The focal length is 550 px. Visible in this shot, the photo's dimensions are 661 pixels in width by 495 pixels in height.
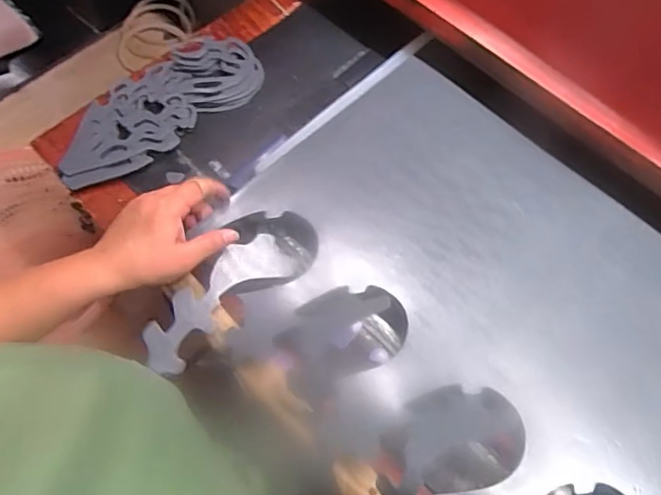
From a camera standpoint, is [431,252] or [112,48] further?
[112,48]

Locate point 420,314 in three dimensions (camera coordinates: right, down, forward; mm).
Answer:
(82, 61, 500)

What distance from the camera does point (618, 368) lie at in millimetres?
493

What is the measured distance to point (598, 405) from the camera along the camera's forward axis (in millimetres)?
475

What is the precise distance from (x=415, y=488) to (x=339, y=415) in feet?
0.29

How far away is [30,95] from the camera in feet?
3.40

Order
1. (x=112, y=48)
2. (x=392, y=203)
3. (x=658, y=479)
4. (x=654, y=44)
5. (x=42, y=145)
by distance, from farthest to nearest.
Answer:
(x=112, y=48)
(x=654, y=44)
(x=42, y=145)
(x=392, y=203)
(x=658, y=479)

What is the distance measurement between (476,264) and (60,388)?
373 mm

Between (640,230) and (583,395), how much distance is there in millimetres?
184

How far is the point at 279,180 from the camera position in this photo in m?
0.56

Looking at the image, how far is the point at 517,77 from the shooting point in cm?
54.8

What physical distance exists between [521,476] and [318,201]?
0.30m

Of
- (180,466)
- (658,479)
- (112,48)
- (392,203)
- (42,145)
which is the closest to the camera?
(180,466)

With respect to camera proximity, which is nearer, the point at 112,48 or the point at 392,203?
the point at 392,203

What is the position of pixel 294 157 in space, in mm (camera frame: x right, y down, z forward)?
(-38, -95, 575)

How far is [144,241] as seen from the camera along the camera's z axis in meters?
0.45

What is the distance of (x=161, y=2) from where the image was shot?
3.515ft

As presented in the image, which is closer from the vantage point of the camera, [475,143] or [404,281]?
[404,281]

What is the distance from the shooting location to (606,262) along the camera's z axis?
1.753 feet

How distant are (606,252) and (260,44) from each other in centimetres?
47.7

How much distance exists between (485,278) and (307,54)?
369 mm

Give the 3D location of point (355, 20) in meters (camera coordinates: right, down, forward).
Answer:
(0.037, -0.334, 0.806)

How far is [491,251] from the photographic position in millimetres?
536
